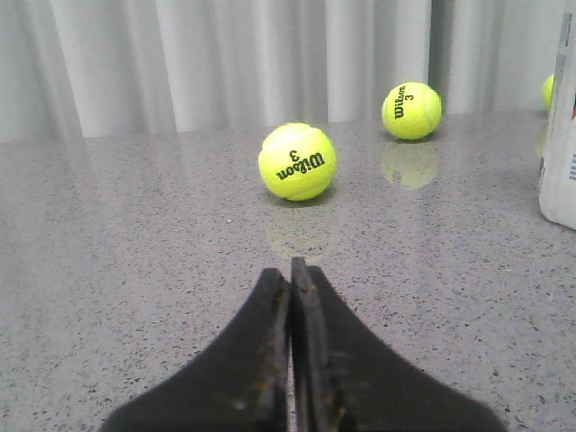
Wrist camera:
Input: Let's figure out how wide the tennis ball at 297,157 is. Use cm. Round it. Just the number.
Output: 7
